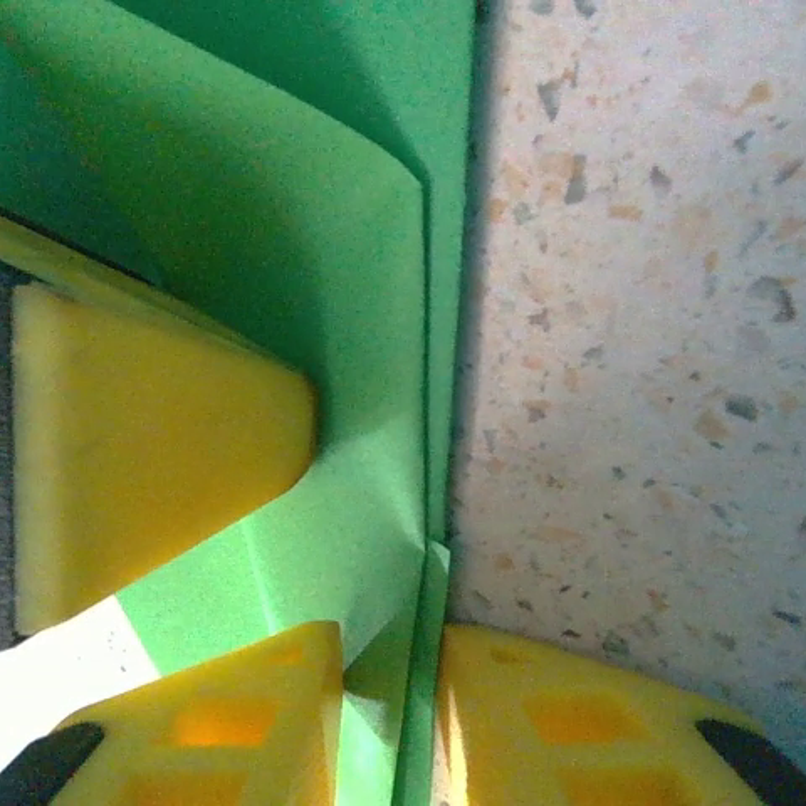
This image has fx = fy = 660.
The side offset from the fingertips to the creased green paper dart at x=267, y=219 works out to 0.7 inches left.
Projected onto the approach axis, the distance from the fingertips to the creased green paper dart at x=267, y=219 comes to 0.8 inches.
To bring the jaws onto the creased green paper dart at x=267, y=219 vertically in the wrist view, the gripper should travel 2.2 inches up.
